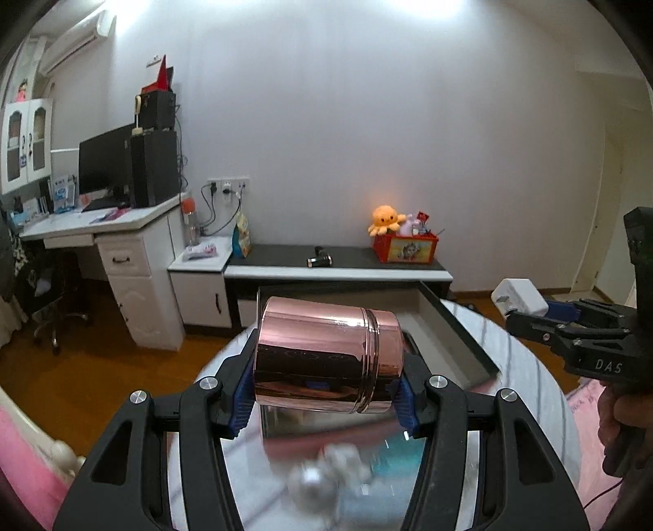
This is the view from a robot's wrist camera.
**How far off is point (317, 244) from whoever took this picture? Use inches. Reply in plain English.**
The depth of point (317, 244) is 58.5 in.

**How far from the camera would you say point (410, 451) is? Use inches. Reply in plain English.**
The distance from the camera to point (410, 451) is 7.9 in.

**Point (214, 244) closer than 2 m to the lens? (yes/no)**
Yes.

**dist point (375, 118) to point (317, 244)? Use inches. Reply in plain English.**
The segment joining point (375, 118) and point (317, 244) has a length of 31.8 in.

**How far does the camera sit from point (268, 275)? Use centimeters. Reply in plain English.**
From where the picture was taken, point (268, 275) is about 114.0 cm away.

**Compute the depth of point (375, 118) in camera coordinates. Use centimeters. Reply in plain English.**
The camera sees point (375, 118) at a depth of 117.3 cm.

